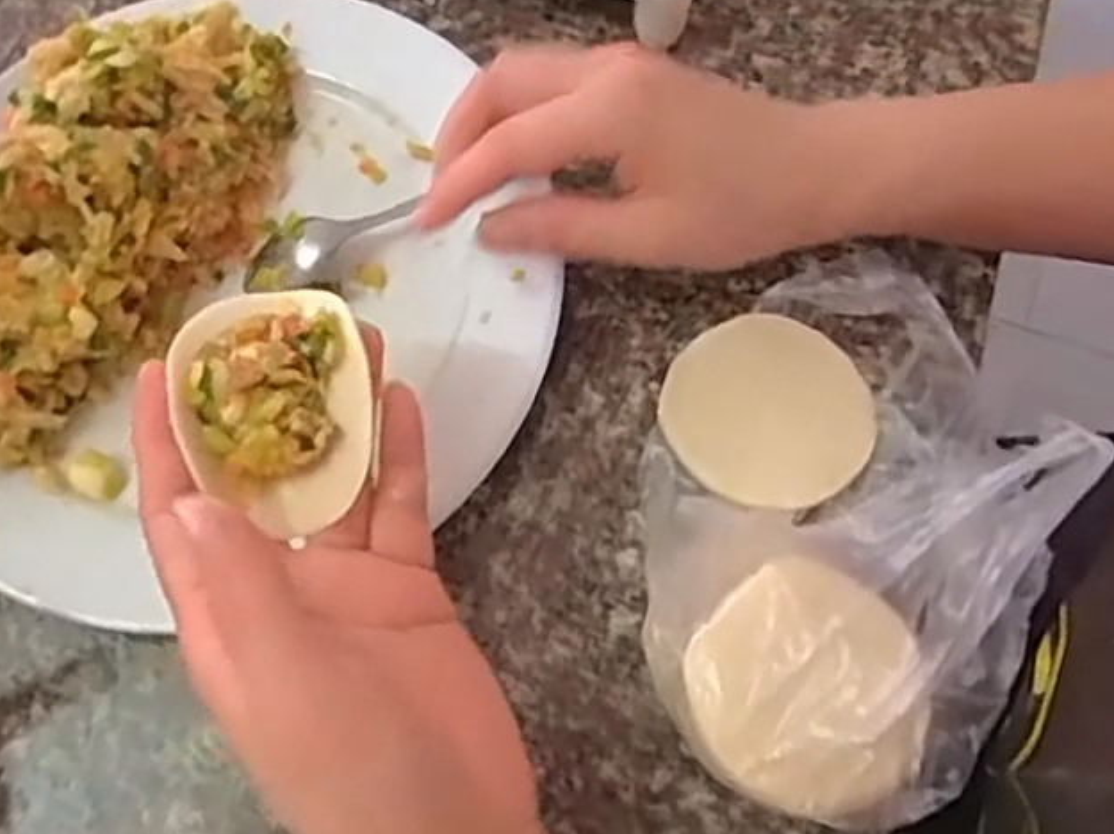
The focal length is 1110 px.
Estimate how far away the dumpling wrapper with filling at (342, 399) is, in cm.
30.6
